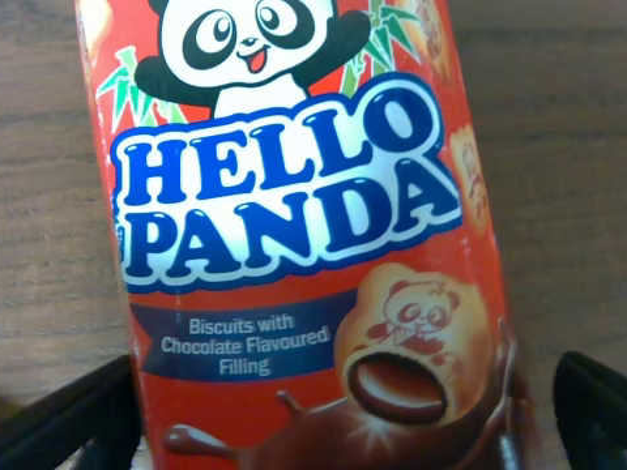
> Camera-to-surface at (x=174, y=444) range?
7.2 centimetres.
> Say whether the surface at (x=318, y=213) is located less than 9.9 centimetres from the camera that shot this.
Yes.
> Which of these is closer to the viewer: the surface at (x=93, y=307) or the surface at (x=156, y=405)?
The surface at (x=156, y=405).
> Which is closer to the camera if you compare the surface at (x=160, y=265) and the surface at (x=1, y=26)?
The surface at (x=160, y=265).
